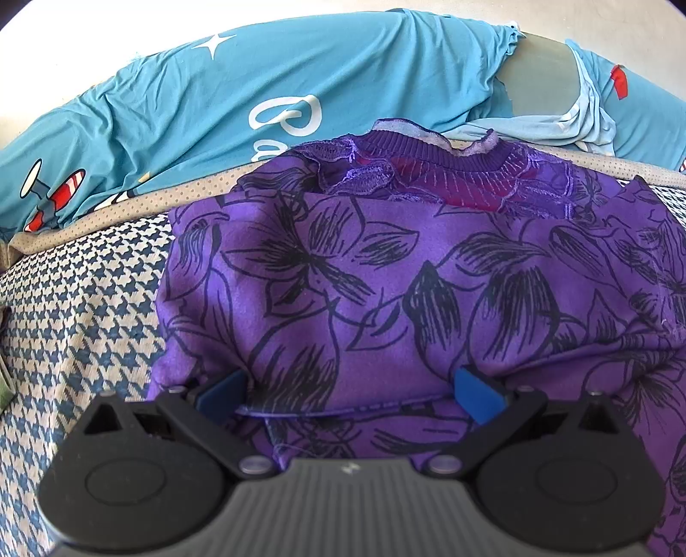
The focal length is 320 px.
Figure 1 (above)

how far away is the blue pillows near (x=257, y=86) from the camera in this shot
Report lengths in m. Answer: The distance from the camera to the blue pillows near (x=257, y=86) comes out to 0.267 m.
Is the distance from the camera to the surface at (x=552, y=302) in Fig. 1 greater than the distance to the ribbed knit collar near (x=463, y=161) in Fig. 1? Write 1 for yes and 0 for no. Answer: 0
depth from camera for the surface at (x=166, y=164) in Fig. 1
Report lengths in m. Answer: The surface at (x=166, y=164) in Fig. 1 appears at a camera distance of 0.294 m.
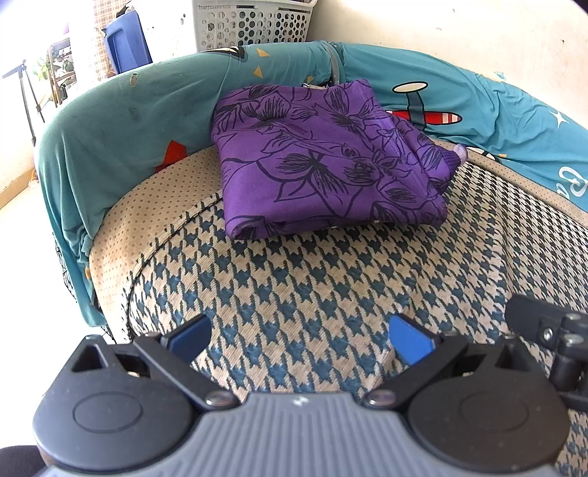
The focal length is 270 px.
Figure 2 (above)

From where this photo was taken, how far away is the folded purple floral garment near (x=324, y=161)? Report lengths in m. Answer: From where the picture was taken, the folded purple floral garment near (x=324, y=161) is about 0.256 m away.
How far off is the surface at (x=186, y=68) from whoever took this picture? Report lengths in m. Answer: Along the camera's viewing axis, the surface at (x=186, y=68) is 0.260 m out.
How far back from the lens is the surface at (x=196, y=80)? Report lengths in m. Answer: Measured from the camera, the surface at (x=196, y=80) is 0.275 m away.
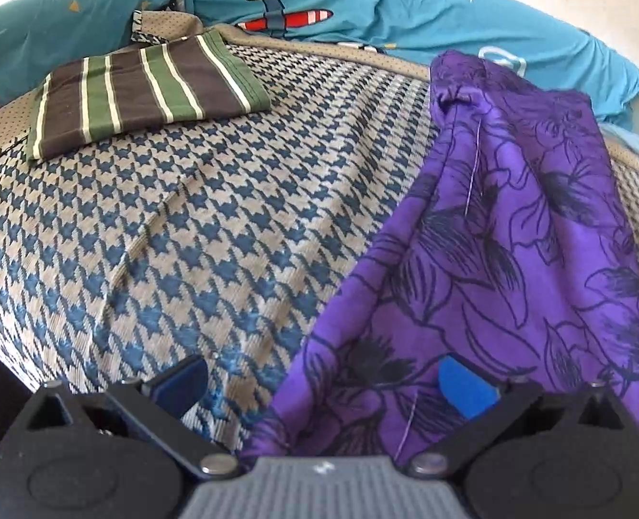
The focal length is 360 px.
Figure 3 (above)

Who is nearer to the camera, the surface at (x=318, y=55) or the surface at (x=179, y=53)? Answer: In this photo, of the surface at (x=318, y=55) and the surface at (x=179, y=53), the one closer to the camera is the surface at (x=179, y=53).
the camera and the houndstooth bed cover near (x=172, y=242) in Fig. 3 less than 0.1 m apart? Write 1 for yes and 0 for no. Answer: 0
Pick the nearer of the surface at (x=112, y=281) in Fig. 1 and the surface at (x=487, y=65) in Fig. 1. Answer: The nearer to the camera, of the surface at (x=112, y=281) in Fig. 1 and the surface at (x=487, y=65) in Fig. 1, is the surface at (x=112, y=281) in Fig. 1.
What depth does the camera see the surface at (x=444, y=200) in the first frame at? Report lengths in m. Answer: The surface at (x=444, y=200) in the first frame lies at roughly 0.227 m from the camera.
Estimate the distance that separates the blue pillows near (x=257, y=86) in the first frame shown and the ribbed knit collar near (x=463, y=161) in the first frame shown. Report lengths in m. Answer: From the blue pillows near (x=257, y=86) in the first frame shown to the ribbed knit collar near (x=463, y=161) in the first frame shown it is 0.217 m.
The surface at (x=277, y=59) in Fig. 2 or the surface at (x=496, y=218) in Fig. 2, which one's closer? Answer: Between the surface at (x=496, y=218) in Fig. 2 and the surface at (x=277, y=59) in Fig. 2, the one more in the foreground is the surface at (x=496, y=218) in Fig. 2.
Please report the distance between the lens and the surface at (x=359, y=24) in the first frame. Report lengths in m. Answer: From the lens, the surface at (x=359, y=24) in the first frame is about 0.246 m away.
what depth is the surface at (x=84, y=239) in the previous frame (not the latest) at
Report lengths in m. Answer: The picture puts the surface at (x=84, y=239) in the previous frame (not the latest) at a depth of 0.238 m.
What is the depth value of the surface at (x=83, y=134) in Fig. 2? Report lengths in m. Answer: From where the picture was taken, the surface at (x=83, y=134) in Fig. 2 is about 0.188 m away.
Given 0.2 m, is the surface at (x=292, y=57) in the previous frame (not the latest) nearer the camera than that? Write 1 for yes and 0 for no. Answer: 0
